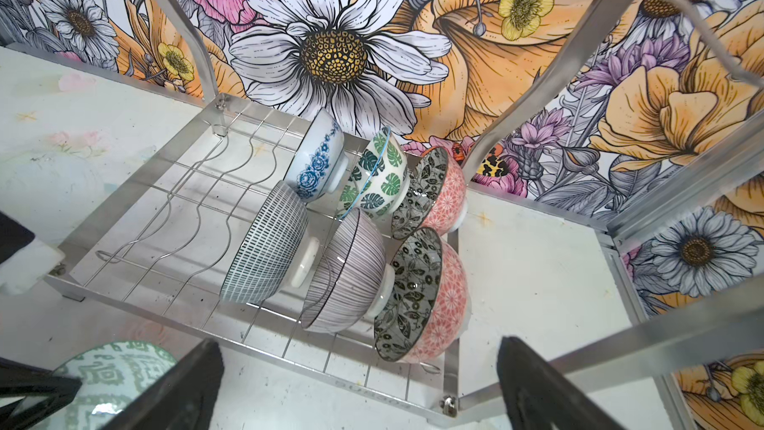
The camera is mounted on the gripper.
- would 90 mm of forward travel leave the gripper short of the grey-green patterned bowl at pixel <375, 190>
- yes
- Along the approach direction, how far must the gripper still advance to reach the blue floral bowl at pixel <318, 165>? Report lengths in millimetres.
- 224 mm
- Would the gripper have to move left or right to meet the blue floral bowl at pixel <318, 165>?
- left
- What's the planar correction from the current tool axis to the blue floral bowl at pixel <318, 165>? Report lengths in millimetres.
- left: 41 mm, down: 26 mm
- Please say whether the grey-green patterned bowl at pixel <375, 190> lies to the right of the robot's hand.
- yes
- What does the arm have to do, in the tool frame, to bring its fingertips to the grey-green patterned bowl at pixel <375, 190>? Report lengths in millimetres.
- right: 19 mm, down: 46 mm, forward: 206 mm
